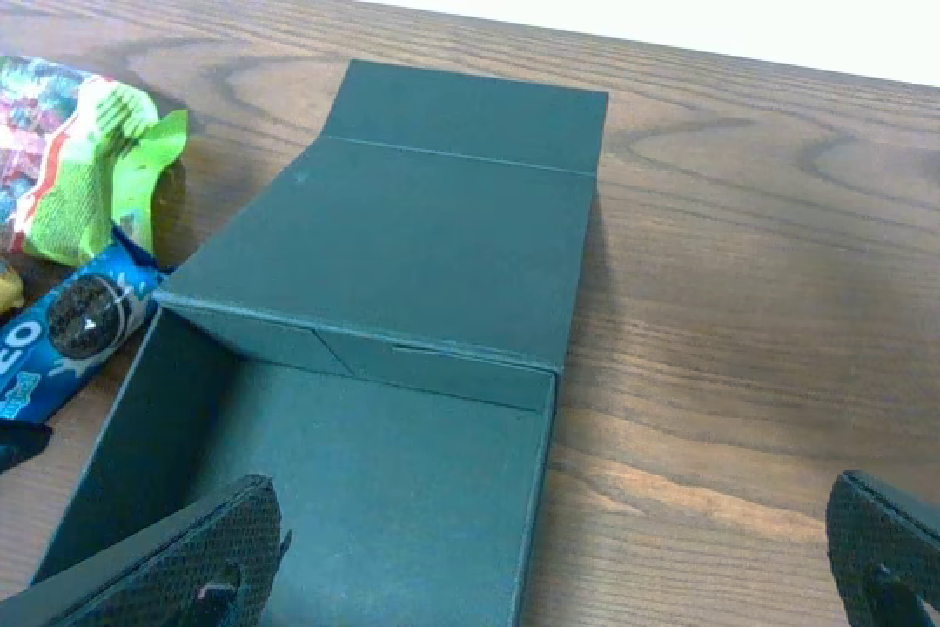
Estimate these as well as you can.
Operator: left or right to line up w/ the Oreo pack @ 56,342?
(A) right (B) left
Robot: B
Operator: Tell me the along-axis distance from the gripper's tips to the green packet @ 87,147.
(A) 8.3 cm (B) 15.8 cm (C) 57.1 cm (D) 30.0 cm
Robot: D
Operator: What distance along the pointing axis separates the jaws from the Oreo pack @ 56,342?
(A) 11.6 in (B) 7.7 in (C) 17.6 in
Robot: B
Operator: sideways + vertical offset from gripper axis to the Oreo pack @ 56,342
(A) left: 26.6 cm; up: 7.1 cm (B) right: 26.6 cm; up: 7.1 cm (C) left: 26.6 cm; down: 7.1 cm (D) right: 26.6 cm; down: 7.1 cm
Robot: C
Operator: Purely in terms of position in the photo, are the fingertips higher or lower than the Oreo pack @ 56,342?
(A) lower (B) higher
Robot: A
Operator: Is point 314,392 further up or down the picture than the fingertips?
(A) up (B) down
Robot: A
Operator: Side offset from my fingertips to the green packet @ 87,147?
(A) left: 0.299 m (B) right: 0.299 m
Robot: A
